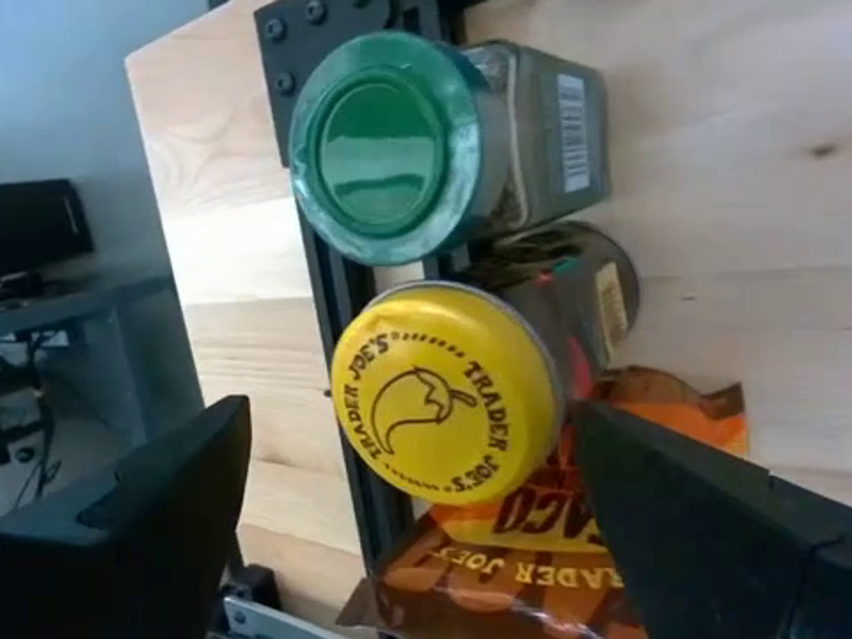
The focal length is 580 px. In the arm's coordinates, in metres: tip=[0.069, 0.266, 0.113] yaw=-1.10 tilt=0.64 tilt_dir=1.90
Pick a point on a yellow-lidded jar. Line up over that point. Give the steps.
Yellow-lidded jar: pixel (444, 394)
Where the gripper would land: (421, 411)
Error right in the picture: about 0.005 m
Error up in the picture: about 0.004 m
Picture right, in the arm's axes = (cos(yaw), sin(yaw)) = (cos(-1.10), sin(-1.10)) = (0.454, -0.891)
Picture up, in the arm's axes = (-sin(yaw), cos(yaw)) = (0.891, 0.454)
Move = error right * picture right + error up * picture up = 0.005 * (0.454, -0.891) + 0.004 * (0.891, 0.454) = (0.006, -0.003) m
Target = tip + move = (0.069, 0.266) + (0.006, -0.003) = (0.075, 0.263) m
Distance to move = sqrt(0.006^2 + (-0.003)^2) = 0.007 m
Lined up already (within 0.02 m)? 0.007 < 0.02, so yes
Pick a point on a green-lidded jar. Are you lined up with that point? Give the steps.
Green-lidded jar: pixel (384, 151)
Where the gripper would land: (421, 411)
Error right in the picture: about -0.009 m
Error up in the picture: about 0.051 m
Picture right, in the arm's axes = (cos(yaw), sin(yaw)) = (cos(-1.10), sin(-1.10)) = (0.454, -0.891)
Picture up, in the arm's axes = (-sin(yaw), cos(yaw)) = (0.891, 0.454)
Move = error right * picture right + error up * picture up = -0.009 * (0.454, -0.891) + 0.051 * (0.891, 0.454) = (0.041, 0.031) m
Target = tip + move = (0.069, 0.266) + (0.041, 0.031) = (0.110, 0.297) m
Distance to move = sqrt(0.041^2 + 0.031^2) = 0.051 m
Lined up (within 0.02 m)? 0.051 >= 0.02, so no
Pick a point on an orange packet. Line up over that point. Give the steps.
Orange packet: pixel (581, 531)
Where the gripper would land: (421, 411)
Error right in the picture: about 0.027 m
Error up in the picture: about -0.036 m
Picture right, in the arm's axes = (cos(yaw), sin(yaw)) = (cos(-1.10), sin(-1.10)) = (0.454, -0.891)
Picture up, in the arm's axes = (-sin(yaw), cos(yaw)) = (0.891, 0.454)
Move = error right * picture right + error up * picture up = 0.027 * (0.454, -0.891) + (-0.036) * (0.891, 0.454) = (-0.020, -0.040) m
Target = tip + move = (0.069, 0.266) + (-0.020, -0.040) = (0.049, 0.226) m
Distance to move = sqrt((-0.020)^2 + (-0.040)^2) = 0.045 m
Lined up already (within 0.02 m)? 0.045 >= 0.02, so no
